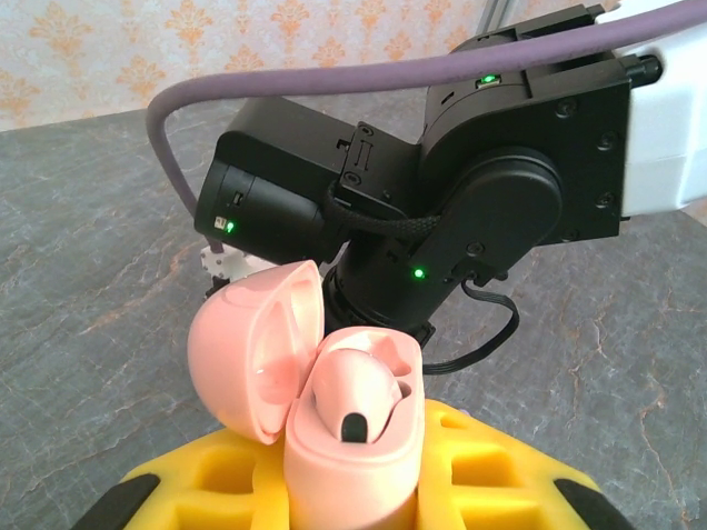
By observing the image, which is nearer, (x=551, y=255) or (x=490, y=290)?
(x=490, y=290)

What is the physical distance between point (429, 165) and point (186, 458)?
0.119 m

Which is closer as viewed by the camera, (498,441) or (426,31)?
(498,441)

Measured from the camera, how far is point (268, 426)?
0.218 ft

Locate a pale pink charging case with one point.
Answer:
[354, 455]

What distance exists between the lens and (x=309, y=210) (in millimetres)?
184

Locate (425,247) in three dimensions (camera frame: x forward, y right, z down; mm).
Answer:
(172, 28, -7)

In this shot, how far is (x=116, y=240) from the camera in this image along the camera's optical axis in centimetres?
42.1

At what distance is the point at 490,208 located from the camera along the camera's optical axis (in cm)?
14.3

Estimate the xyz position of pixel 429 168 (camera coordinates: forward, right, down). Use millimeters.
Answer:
(153, 27, -34)

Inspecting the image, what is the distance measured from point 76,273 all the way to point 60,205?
0.098m

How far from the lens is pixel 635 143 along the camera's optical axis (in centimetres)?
13.2

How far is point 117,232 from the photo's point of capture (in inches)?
16.84

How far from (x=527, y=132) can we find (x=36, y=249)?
1.434 feet

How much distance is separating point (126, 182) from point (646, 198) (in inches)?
19.06

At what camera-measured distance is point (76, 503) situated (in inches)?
10.82

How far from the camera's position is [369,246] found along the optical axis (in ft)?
0.662
